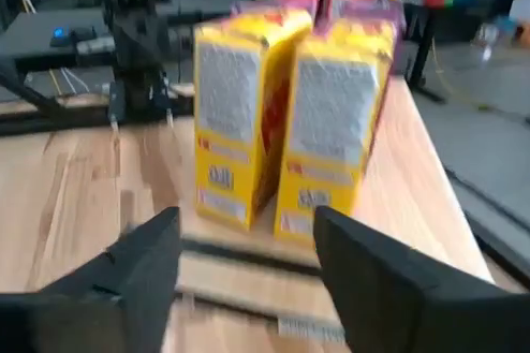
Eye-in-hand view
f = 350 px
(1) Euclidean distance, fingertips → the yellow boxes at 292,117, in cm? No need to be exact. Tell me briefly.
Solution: 8 centimeters, roughly.
